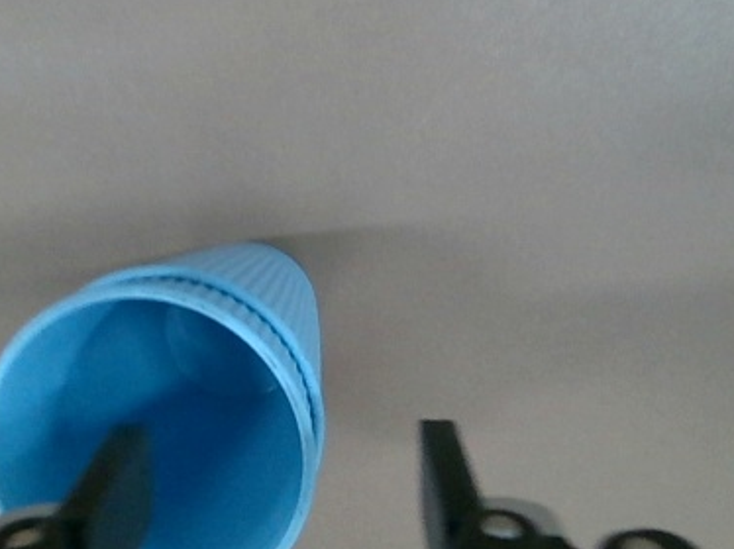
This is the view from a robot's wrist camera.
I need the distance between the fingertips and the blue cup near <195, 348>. 13.0 centimeters.
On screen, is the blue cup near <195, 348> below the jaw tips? No.
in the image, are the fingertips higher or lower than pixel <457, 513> Higher.
